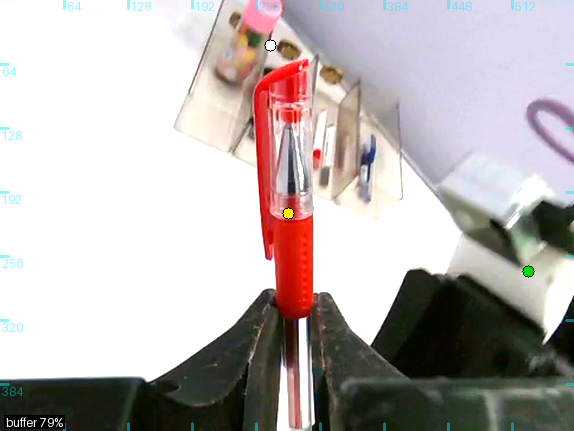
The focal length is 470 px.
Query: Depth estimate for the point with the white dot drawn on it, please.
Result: 0.740 metres.
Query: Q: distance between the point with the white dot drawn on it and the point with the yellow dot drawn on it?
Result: 0.682 metres.
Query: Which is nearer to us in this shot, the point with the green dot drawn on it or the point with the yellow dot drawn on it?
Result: The point with the yellow dot drawn on it.
